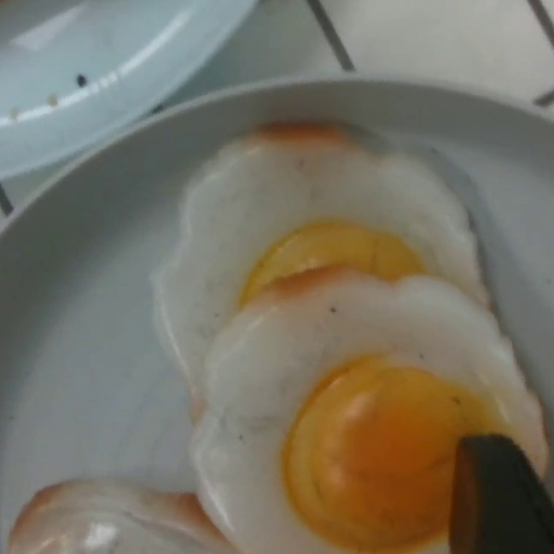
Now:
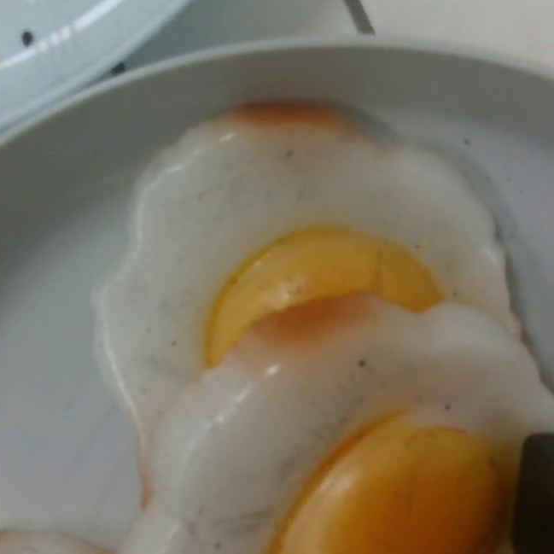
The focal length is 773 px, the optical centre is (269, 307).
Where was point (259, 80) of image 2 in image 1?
[277, 108]
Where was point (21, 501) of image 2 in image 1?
[90, 455]
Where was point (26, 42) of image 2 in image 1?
[80, 83]
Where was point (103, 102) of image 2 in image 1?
[157, 128]
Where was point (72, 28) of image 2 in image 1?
[118, 72]
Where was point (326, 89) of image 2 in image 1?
[328, 113]
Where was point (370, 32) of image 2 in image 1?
[352, 68]
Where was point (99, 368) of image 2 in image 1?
[151, 341]
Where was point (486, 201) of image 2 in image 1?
[453, 195]
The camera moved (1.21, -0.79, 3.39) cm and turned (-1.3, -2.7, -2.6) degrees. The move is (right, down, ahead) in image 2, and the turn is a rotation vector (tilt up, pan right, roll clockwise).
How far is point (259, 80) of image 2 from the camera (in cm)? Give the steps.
In image 1: (277, 108)
Lens distortion: small
With the camera's turn undone = (277, 108) rotated by (1.3, 2.7, 2.6) degrees = (323, 90)
Shift in x = 323 - 259 = 64 px
Pixels from centre = 323 - 269 = 54 px
Depth = (focal length * move right - pixels from centre * move ahead) / shift = (773 * 1.21 - 54 * 3.39) / 64 = (935.33 - 183.06) / 64 = 752.27 / 64 = 11.8 cm
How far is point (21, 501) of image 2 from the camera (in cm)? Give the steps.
In image 1: (90, 455)
Lens distortion: small
With the camera's turn undone = (90, 455) rotated by (1.3, 2.7, 2.6) degrees = (123, 428)
Shift in x = 123 - 21 = 102 px
Pixels from centre = 123 - 269 = -146 px
Depth = (focal length * move right - pixels from centre * move ahead) / shift = (773 * 1.21 - (-146) * 3.39) / 102 = (935.33 - (-494.94)) / 102 = 1430.27 / 102 = 14.0 cm
